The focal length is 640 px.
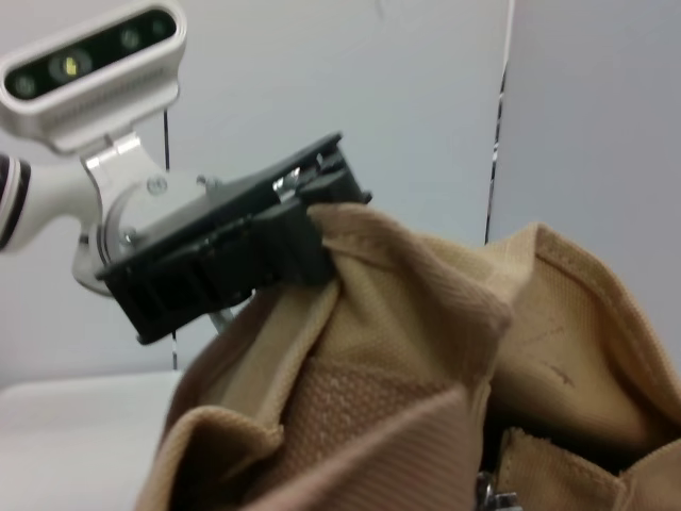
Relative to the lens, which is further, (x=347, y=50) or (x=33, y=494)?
(x=347, y=50)

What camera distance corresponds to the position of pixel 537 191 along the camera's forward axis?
755 millimetres

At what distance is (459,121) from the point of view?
2.558 ft

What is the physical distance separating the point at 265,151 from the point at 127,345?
276 mm

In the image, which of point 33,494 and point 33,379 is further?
point 33,379

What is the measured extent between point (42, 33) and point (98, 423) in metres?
0.40

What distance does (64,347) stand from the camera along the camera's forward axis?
73.5 centimetres

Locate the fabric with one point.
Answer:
[425,350]

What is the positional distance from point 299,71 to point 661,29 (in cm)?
36.1

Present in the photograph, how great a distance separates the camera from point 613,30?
2.066 feet

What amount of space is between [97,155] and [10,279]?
46.7 cm

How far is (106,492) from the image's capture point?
0.56 metres

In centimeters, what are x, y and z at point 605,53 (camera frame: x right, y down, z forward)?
(25.5, -20.1, 64.2)

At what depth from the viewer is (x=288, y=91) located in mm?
722

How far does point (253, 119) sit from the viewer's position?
72.3 centimetres

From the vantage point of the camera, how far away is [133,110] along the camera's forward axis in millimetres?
308

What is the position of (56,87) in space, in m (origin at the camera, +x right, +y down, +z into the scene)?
(-0.123, -0.072, 0.276)

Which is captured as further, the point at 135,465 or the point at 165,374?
the point at 165,374
